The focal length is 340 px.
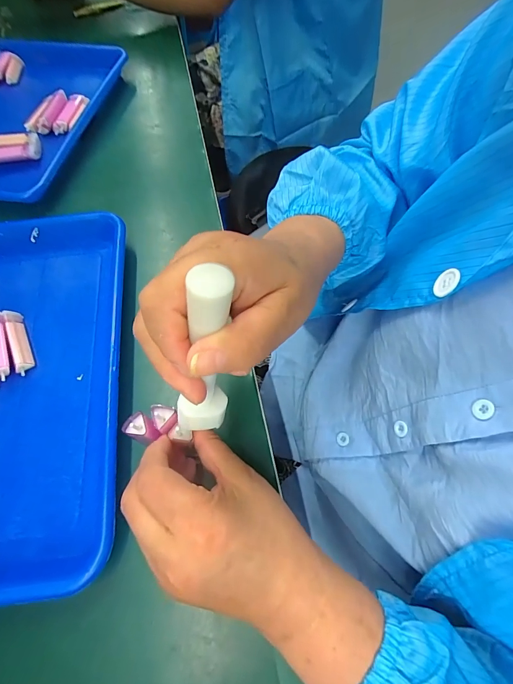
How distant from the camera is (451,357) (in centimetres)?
23.7

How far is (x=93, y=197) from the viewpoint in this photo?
40.4 centimetres

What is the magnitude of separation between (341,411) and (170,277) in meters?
0.259

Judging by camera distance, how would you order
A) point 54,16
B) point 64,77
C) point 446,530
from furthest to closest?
point 54,16
point 64,77
point 446,530

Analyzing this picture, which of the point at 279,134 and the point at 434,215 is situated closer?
the point at 434,215

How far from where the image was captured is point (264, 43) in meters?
0.637

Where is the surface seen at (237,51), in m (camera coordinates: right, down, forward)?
(-0.041, -0.621, 0.697)

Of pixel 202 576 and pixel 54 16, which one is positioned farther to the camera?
pixel 54 16

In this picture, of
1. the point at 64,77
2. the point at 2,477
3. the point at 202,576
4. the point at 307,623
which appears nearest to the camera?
the point at 202,576

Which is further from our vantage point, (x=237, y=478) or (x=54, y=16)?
(x=54, y=16)

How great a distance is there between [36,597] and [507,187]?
1.223 ft

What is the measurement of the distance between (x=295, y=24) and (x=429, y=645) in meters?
0.908

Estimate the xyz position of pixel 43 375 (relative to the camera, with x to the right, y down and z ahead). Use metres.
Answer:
(-0.193, 0.030, 0.306)

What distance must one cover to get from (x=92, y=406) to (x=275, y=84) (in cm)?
75.2

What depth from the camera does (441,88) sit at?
0.833 ft

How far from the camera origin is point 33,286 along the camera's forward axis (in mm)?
345

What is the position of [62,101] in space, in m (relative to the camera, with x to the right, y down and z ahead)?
(-0.272, -0.336, 0.450)

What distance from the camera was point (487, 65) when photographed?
206 millimetres

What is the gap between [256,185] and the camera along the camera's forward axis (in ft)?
2.326

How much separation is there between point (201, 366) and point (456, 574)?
215 mm

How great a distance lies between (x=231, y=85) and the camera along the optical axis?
752 millimetres

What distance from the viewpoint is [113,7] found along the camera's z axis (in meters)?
0.602

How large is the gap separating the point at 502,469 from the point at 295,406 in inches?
9.55
